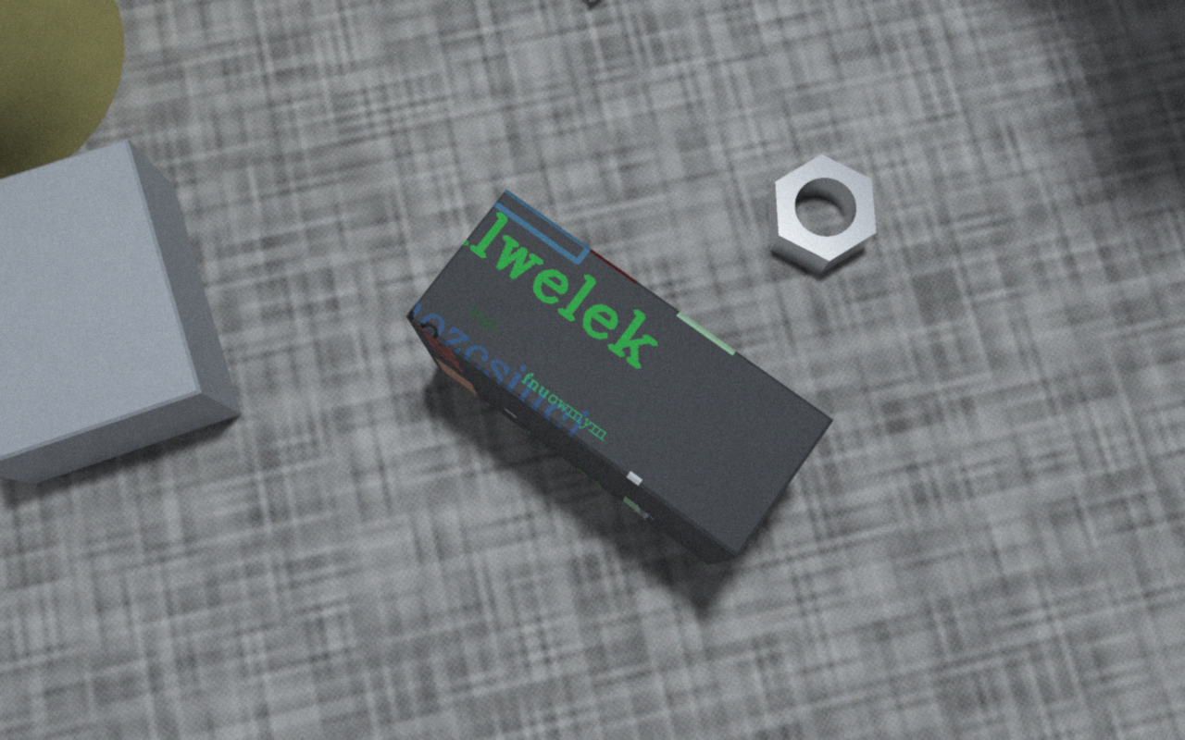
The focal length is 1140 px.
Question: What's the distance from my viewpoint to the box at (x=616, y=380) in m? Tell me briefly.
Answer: Maybe 0.248 metres.

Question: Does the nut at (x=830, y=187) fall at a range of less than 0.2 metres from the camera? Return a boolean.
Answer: False

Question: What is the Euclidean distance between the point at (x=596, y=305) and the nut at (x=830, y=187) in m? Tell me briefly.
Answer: Close to 0.093 metres.

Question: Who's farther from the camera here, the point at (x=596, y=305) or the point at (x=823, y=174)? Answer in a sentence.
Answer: The point at (x=823, y=174) is further away.

